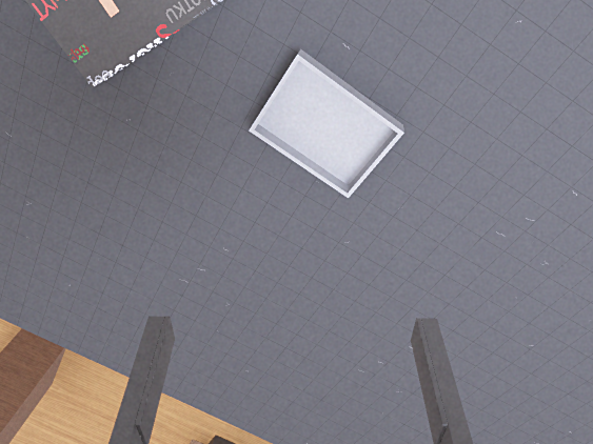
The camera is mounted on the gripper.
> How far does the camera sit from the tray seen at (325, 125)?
The range from the camera to the tray seen at (325, 125) is 359 mm.
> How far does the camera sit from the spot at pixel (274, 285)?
The range from the camera to the spot at pixel (274, 285) is 449 mm.
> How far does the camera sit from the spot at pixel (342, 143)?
The range from the camera to the spot at pixel (342, 143) is 364 mm.
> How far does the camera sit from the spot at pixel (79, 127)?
The range from the camera to the spot at pixel (79, 127) is 393 mm.
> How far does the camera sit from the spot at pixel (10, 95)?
The range from the camera to the spot at pixel (10, 95) is 388 mm.
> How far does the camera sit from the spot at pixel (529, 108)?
The range from the camera to the spot at pixel (529, 108) is 334 mm.
